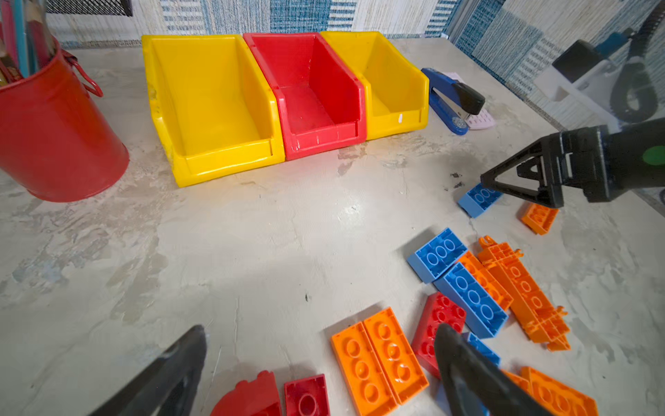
Suppose wrapping paper unrolled sideways across the frame reached the small red brick seen at (307, 396) first and the orange brick seen at (539, 217) second. Which edge, right or left, did it start at? Answer in JSON.
=> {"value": "left"}
Suppose the small red brick seen at (307, 396) and the orange brick seen at (539, 217) swapped spots. In the image, which side of the small red brick seen at (307, 396) would the orange brick seen at (539, 217) then be on: left or right? Answer in JSON.
=> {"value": "left"}
